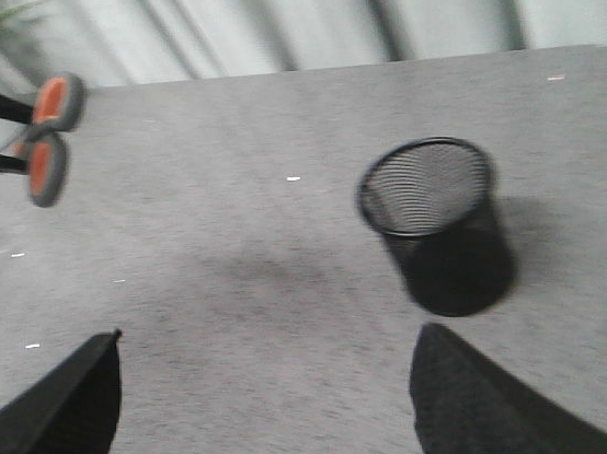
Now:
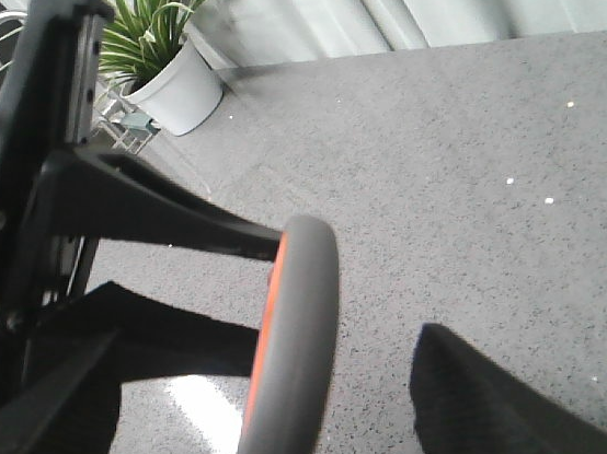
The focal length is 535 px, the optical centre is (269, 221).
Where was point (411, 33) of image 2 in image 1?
[208, 64]
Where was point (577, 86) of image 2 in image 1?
[338, 106]
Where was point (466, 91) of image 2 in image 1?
[257, 111]
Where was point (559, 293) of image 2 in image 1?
[330, 258]
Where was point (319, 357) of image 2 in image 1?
moved
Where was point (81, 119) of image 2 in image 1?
moved
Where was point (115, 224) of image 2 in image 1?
moved
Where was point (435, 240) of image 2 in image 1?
[237, 230]
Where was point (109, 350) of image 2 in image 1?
on the gripper
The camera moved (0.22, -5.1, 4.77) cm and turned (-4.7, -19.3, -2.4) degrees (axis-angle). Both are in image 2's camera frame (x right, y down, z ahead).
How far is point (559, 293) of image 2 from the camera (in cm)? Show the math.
In image 1: (330, 258)
Lens distortion: small
With the camera's turn undone = (330, 258) rotated by (4.7, 19.3, 2.4) degrees = (526, 222)
Disparity in y = 222 - 293 = -71 px
Pixels from centre = 222 - 221 = 1 px
Depth = (focal length · move down - pixels from centre · move ahead) / disparity = (535 · (-5.1) - 1 · 4.77) / (-71) = (-2728.5 - 4.77) / (-71) = -2733.27 / (-71) = 38.5 cm
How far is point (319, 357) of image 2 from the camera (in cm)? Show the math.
In image 1: it moved, so can't triangulate
Estimated depth ≈ 9.3 cm
